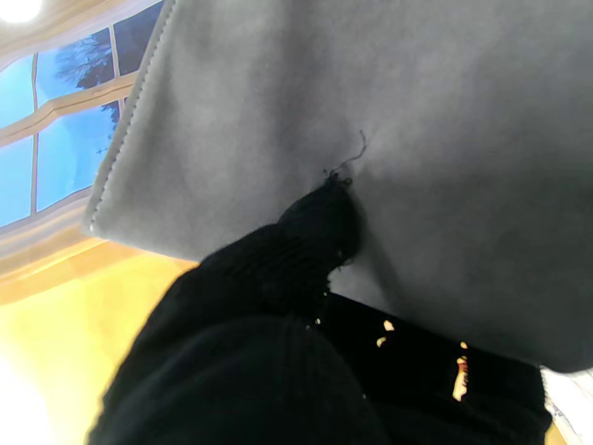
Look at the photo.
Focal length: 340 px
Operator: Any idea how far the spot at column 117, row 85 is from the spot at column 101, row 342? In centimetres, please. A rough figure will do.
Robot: 55
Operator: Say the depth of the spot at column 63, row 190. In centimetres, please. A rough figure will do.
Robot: 66
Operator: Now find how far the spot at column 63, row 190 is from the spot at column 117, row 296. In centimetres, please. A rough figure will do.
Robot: 27
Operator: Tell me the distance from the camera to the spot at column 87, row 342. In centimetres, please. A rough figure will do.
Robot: 51
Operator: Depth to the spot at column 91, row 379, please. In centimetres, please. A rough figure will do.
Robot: 49
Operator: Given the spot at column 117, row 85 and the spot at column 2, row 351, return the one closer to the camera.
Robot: spot at column 2, row 351
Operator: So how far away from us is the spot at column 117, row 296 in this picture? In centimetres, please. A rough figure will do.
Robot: 54
